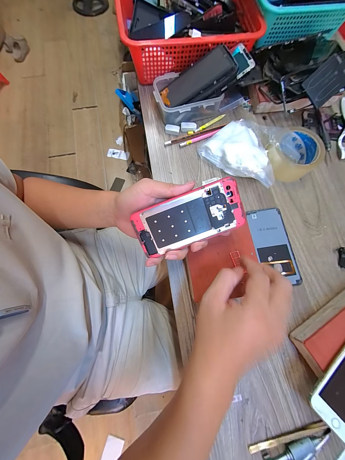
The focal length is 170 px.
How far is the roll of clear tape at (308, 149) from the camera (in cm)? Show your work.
Edge pixels: (273, 175), (322, 141)
Physical size parallel to the image plane ≈ 12.2 cm
Size in pixels = sqrt((322 - 273)^2 + (175 - 141)^2) = 60 px
Depth = focal length * physical size / size in pixels = 170 * 12.2 / 60 = 34.6 cm
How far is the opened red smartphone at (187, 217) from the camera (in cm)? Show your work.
Edge pixels: (137, 238), (240, 197)
Physical size parallel to the image plane ≈ 15.9 cm
Size in pixels = sqrt((240 - 137)^2 + (238 - 197)^2) = 111 px
Depth = focal length * physical size / size in pixels = 170 * 15.9 / 111 = 24.4 cm
